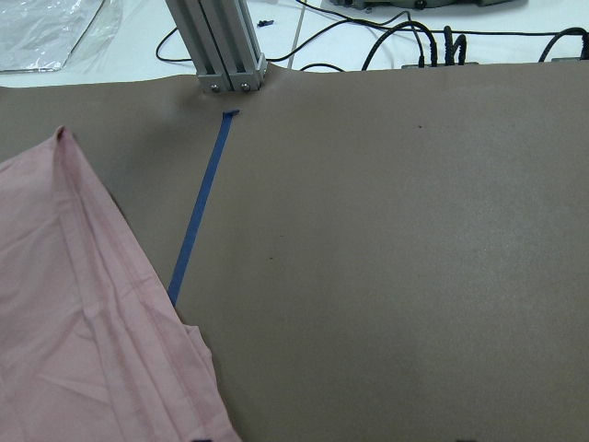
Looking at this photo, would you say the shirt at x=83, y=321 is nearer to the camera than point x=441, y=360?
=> nope
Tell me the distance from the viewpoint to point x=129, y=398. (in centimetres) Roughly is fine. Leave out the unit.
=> 29
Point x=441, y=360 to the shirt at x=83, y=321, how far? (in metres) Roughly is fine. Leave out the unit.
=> 0.27
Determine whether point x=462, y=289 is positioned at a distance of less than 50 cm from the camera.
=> yep
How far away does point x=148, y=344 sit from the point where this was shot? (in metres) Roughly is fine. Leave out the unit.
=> 0.31
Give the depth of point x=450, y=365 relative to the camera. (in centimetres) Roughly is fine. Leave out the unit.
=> 27
